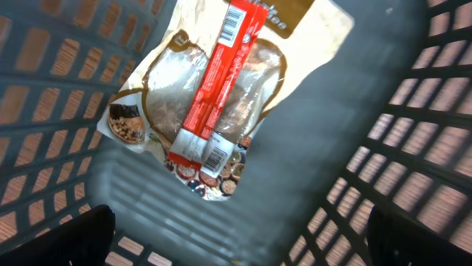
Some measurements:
1. Quick sanity check: is the snack bag at pixel x=305, y=29 closer than 8 cm to the end effector tips?
no
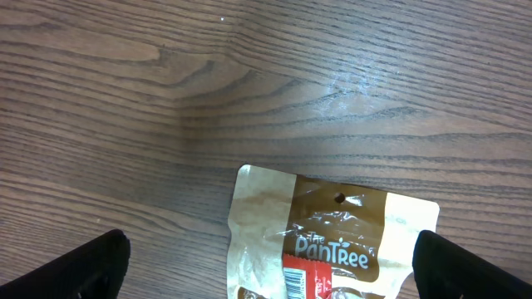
2. Quick sanity check: is the tan snack bag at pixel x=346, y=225 closer than 16 cm to the end effector tips?
yes
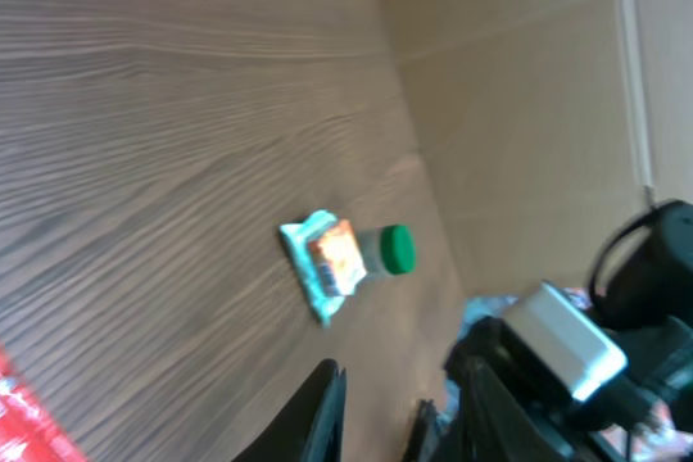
3. Quick sanity check: is the red packet at pixel x=26, y=438 closer than 50 cm to the end effector tips?
yes
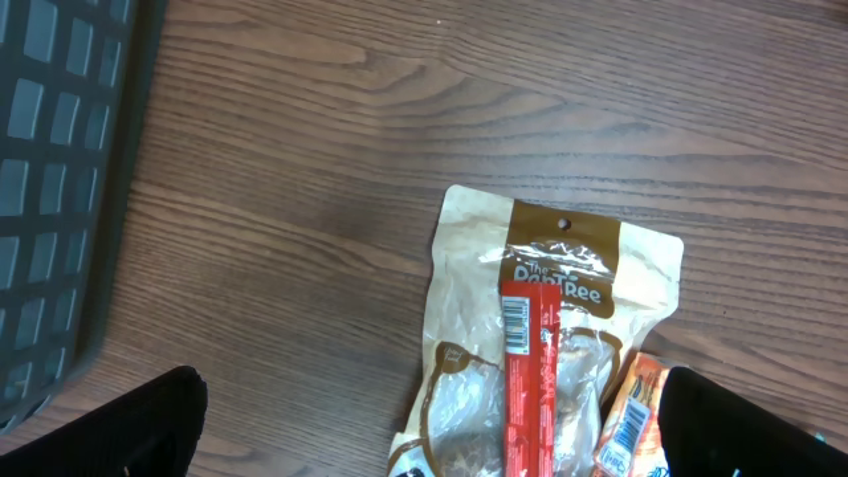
4. Quick sanity check: is the snack bag at pixel x=505, y=240 closer than 10 cm to the end effector tips?
no
